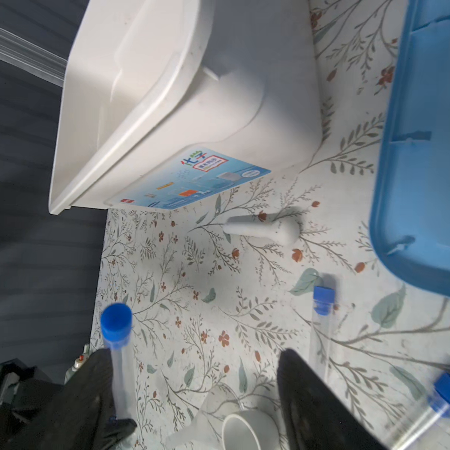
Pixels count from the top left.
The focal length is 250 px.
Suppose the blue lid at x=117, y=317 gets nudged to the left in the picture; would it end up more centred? No.
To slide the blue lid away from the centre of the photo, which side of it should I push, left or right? Right.
